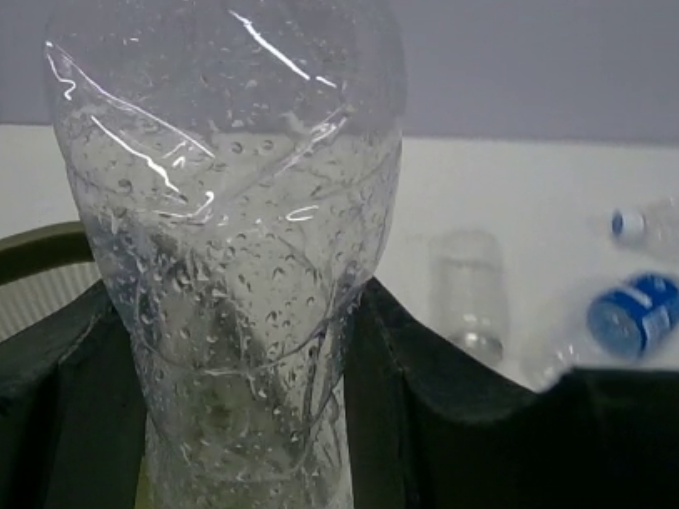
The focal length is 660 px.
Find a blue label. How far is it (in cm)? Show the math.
Position in the image: (636, 314)
Opposite edges: (603, 346), (671, 277)
Size in pixels = √((671 − 603)² + (346 − 277)²) = 97 px
Real size ≈ 9.2 cm
Depth = focal length × real size / size in pixels = 660 × 9.2 / 97 = 62.6 cm
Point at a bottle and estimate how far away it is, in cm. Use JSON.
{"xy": [676, 231], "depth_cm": 72.1}
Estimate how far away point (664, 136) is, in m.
0.815
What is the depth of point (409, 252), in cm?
70.4
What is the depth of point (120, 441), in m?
0.111
